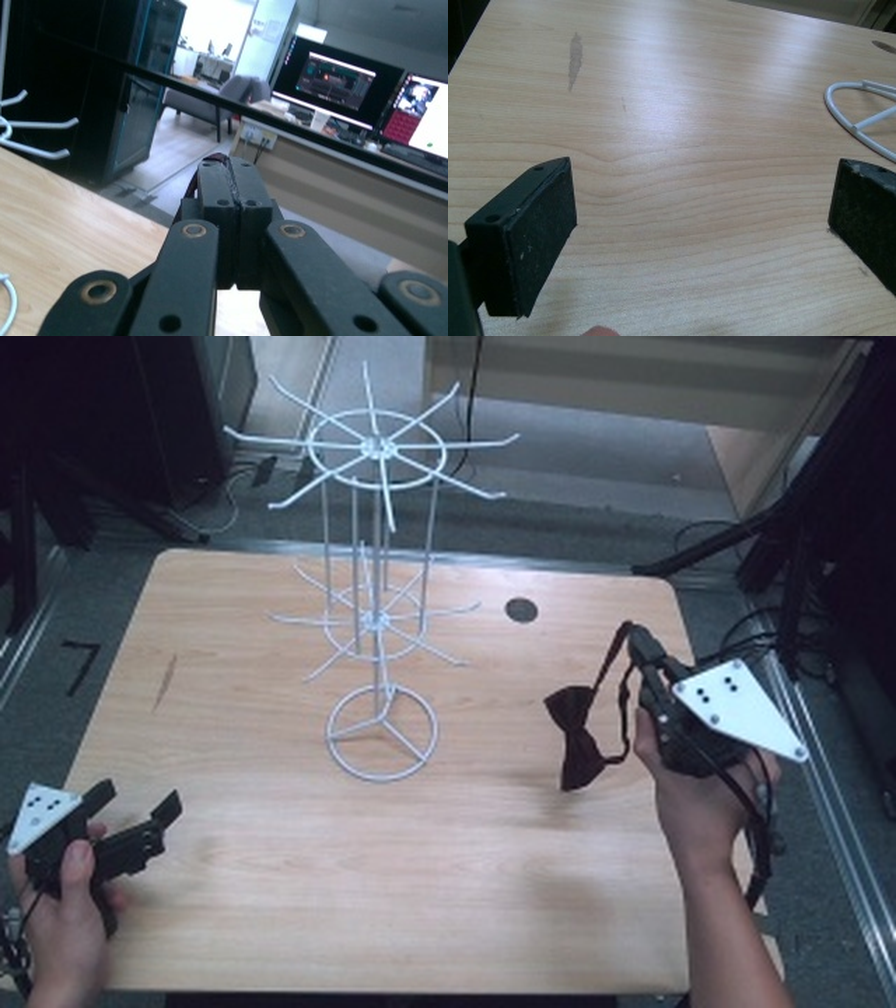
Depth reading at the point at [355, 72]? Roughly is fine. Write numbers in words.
five feet
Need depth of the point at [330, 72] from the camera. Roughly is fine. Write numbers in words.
five feet
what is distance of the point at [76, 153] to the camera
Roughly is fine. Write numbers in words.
five feet
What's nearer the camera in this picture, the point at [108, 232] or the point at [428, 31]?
the point at [108, 232]
